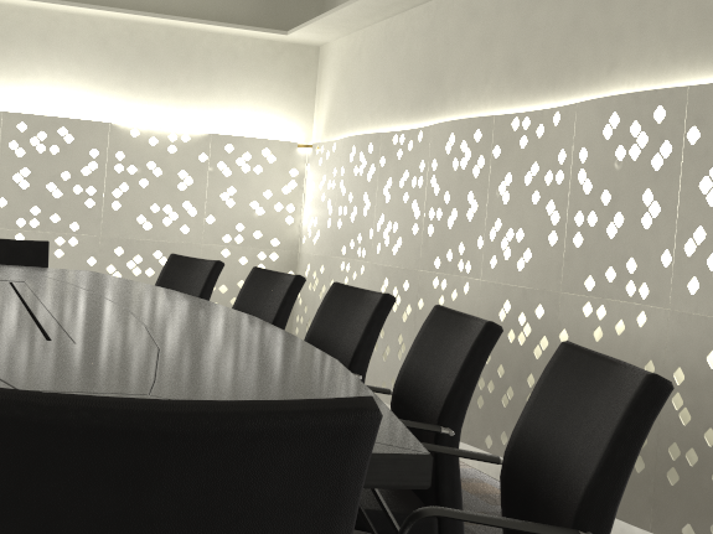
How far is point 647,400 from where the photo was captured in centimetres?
146

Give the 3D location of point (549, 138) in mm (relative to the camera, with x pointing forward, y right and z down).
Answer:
(3976, 689, -462)

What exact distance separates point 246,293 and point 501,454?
3.84 ft

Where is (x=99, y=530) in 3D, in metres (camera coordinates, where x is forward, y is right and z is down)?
(0.95, -0.22, 0.23)

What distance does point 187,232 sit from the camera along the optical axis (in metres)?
6.35

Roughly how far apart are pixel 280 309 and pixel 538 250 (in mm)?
1031

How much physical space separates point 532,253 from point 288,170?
2.80 metres

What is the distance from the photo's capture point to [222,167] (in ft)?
21.5

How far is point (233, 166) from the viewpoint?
21.1 ft

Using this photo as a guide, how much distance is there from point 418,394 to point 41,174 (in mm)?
4170

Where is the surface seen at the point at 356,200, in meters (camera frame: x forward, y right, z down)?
(5.75, 0.00, -0.35)

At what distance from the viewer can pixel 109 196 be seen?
619cm

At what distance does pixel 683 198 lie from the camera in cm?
323

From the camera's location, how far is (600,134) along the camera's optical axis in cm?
363

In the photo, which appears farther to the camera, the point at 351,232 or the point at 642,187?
the point at 351,232

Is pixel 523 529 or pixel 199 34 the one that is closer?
pixel 523 529

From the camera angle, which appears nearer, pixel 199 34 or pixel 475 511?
pixel 475 511

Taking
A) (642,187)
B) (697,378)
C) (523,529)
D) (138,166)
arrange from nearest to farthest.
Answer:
(523,529) → (697,378) → (642,187) → (138,166)

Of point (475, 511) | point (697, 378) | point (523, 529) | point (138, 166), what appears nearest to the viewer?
point (523, 529)

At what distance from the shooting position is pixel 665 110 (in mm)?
3325

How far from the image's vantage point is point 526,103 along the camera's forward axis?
4.27m

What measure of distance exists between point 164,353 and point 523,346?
224 centimetres

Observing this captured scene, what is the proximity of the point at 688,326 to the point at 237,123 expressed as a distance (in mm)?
3922
